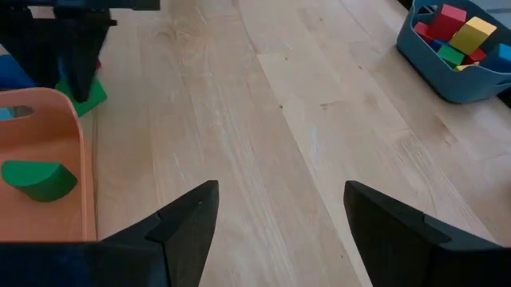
1. What left-right shift would put the TCP in line with the green half-round block seen at (45, 180)?
16.6 cm to the left.
2. where's the blue block seen at (496, 62) from the tool tip, lateral vertical and depth
26.0 cm to the right / 4.0 cm up / 21.3 cm forward.
3. The red block seen at (448, 22): offset from the fingertips, in the hand frame?
22.9 cm to the right / 8.6 cm up / 26.4 cm forward.
4. I need to point straight at the yellow cube seen at (474, 32). How much left/right, how much up/down?
25.2 cm to the right / 7.3 cm up.
